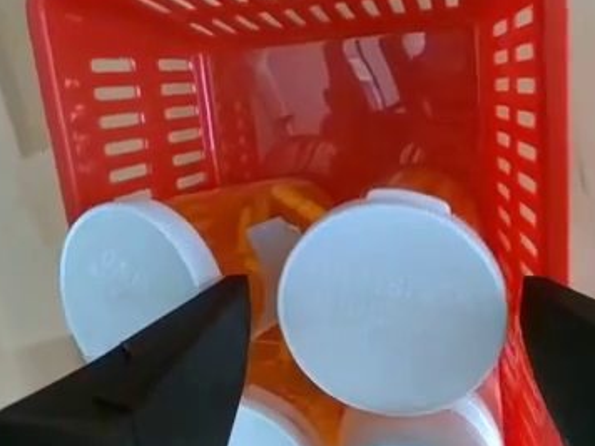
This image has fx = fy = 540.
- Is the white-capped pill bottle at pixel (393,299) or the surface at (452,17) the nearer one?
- the white-capped pill bottle at pixel (393,299)
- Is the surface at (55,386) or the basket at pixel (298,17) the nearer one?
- the surface at (55,386)
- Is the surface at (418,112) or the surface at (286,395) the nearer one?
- the surface at (286,395)
